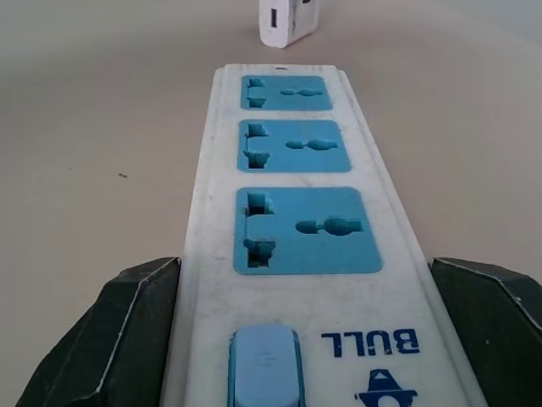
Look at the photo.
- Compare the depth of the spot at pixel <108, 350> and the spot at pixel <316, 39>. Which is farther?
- The spot at pixel <316, 39>
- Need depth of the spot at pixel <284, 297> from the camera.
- Roughly 3.5 inches
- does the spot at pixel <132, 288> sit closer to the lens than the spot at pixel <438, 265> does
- Yes
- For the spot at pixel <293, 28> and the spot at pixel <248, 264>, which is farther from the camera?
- The spot at pixel <293, 28>
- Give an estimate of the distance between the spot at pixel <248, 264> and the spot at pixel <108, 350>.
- Roughly 1.5 inches
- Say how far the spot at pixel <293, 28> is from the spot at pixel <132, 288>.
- Roughly 9.4 inches
